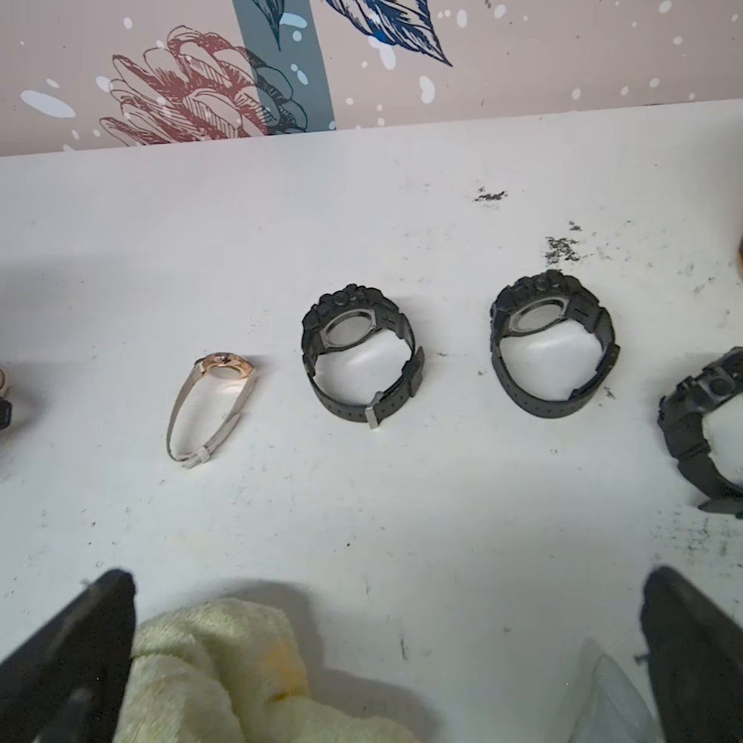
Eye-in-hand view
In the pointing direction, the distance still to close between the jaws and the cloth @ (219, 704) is 3.5 centimetres.
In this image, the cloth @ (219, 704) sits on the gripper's left.
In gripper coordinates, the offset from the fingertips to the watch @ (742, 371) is 16.9 centimetres right, 4.9 centimetres down and 14.5 centimetres forward.
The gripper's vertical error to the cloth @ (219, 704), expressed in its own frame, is 10.3 centimetres down.
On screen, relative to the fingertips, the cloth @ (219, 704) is lower.
